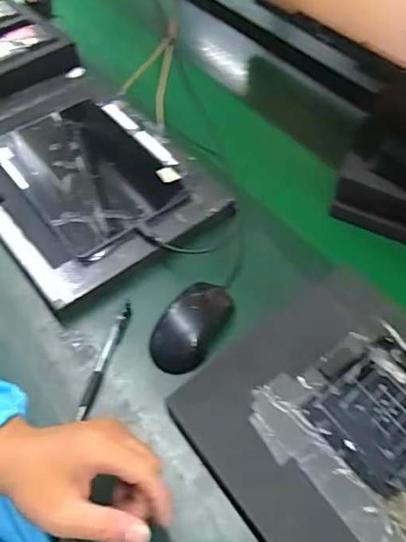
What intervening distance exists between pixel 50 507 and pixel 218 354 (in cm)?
21.9

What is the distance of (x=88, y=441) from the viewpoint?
38.2cm

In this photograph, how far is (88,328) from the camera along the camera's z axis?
550 millimetres

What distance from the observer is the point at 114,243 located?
0.58 m

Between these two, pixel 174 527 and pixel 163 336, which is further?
pixel 163 336

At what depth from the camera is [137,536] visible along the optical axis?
14.17 inches

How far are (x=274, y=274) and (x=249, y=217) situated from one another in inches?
3.74

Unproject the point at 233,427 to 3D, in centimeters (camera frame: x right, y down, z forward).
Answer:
(2.9, 14.3, 47.7)

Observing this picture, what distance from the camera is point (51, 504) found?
0.36 metres

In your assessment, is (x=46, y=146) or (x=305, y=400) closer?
(x=305, y=400)

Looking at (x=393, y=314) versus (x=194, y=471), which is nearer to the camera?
(x=194, y=471)

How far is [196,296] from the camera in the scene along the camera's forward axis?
1.825 ft

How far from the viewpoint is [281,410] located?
48.4 centimetres

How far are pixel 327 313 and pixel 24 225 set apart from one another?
0.37 meters

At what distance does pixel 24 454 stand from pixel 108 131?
17.53 inches

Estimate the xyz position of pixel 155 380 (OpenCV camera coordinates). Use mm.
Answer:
(-49, 110, 527)

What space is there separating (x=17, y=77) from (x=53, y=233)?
12.32 inches

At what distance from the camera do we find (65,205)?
0.61m

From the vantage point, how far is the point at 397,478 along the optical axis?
45.0cm

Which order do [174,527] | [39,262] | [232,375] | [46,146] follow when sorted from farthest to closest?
[46,146], [39,262], [232,375], [174,527]

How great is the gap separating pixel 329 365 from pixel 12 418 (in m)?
0.30

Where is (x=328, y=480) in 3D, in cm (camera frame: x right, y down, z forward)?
(11.0, 18.0, 45.1)

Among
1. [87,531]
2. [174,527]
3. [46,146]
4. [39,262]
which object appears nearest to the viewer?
[87,531]
